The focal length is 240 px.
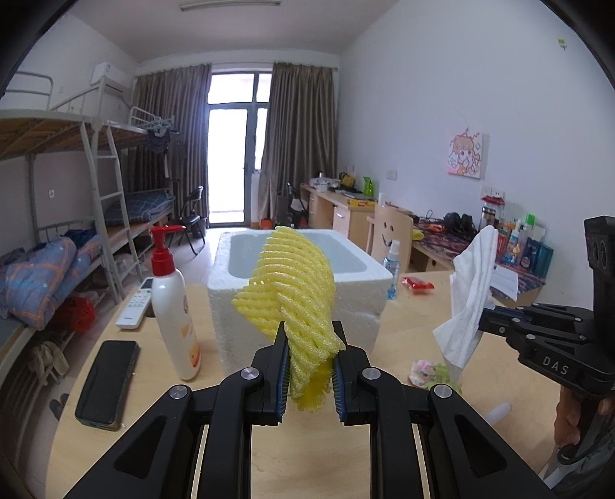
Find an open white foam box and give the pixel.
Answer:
[231, 307]

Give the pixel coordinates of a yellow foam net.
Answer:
(292, 284)

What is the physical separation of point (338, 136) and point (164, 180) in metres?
2.73

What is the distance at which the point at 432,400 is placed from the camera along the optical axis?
6.1 centimetres

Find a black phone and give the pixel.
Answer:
(108,380)

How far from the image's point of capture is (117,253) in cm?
176.0

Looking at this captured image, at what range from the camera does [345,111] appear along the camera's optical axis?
2853 mm

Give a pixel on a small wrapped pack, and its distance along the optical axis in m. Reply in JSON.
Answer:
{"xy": [427, 370], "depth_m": 0.271}

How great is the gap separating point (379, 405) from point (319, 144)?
3.75m

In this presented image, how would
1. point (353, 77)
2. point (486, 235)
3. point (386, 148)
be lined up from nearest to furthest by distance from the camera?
point (486, 235) < point (386, 148) < point (353, 77)

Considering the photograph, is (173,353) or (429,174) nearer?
(173,353)

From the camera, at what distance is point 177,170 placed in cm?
281.6

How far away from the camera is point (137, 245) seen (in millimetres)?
2302

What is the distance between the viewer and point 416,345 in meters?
0.36

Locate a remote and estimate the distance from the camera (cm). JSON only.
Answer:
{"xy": [137, 303], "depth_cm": 36.5}

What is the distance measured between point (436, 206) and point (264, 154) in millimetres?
2635

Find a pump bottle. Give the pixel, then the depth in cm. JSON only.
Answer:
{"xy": [173, 307], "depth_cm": 22.3}

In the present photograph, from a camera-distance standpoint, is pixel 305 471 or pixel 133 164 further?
pixel 133 164

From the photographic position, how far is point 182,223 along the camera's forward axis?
2437 millimetres

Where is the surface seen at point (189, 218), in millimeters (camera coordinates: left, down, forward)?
(1419, -580, 2525)

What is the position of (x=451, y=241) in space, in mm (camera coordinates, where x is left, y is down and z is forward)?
(-699, -126, 1010)

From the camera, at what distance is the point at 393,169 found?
197.8 cm

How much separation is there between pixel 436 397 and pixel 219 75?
4.22 m
